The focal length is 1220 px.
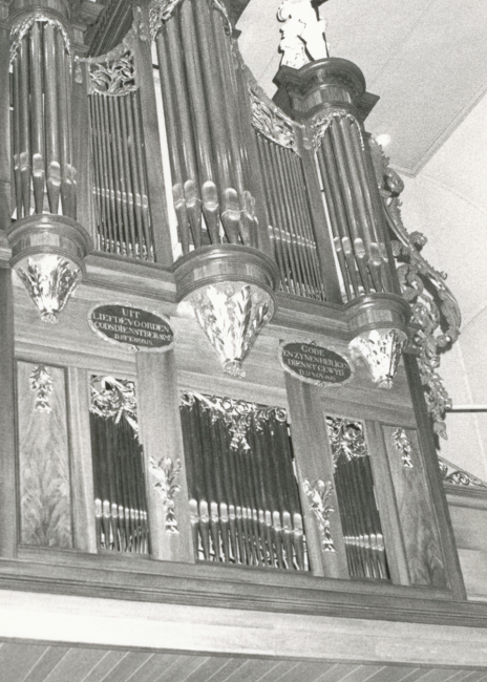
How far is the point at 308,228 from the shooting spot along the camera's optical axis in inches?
341

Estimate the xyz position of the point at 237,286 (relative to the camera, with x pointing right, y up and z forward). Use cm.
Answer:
(-4, 33, 744)

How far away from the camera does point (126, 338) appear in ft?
23.6

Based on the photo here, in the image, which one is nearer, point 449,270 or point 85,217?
point 85,217

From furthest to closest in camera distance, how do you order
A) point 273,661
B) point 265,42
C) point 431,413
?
point 265,42, point 431,413, point 273,661

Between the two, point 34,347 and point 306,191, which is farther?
point 306,191

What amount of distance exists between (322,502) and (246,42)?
525cm

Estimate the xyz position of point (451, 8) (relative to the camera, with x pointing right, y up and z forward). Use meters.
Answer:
(1.80, 2.87, 10.73)

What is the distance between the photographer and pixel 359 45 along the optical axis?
11.0 metres

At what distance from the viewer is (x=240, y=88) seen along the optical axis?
8873mm

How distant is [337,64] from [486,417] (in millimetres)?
3395

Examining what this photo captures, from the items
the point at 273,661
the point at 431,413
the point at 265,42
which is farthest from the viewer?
the point at 265,42

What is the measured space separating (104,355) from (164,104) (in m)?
2.23

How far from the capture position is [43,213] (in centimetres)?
720

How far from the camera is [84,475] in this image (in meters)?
6.54

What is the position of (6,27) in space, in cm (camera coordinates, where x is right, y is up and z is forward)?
(-163, 216, 845)

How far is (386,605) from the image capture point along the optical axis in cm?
695

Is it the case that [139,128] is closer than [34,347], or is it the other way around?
[34,347]

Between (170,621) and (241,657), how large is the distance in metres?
0.45

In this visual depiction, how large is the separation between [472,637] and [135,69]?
449cm

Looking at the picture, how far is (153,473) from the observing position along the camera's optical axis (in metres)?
6.74

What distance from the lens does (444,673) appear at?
7132 mm

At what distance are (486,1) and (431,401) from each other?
414cm
